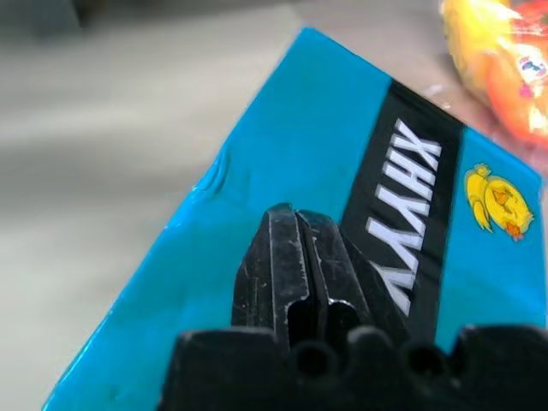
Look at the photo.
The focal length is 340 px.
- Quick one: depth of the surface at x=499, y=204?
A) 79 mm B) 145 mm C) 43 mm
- B
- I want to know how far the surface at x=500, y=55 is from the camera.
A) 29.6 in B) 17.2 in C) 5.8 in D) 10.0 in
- D
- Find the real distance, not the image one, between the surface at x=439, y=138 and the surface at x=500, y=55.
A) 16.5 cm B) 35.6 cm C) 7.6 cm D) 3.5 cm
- A
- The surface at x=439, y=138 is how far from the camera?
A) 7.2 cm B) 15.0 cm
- B
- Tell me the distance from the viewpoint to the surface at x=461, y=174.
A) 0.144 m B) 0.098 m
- A
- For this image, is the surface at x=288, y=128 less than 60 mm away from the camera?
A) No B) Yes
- A
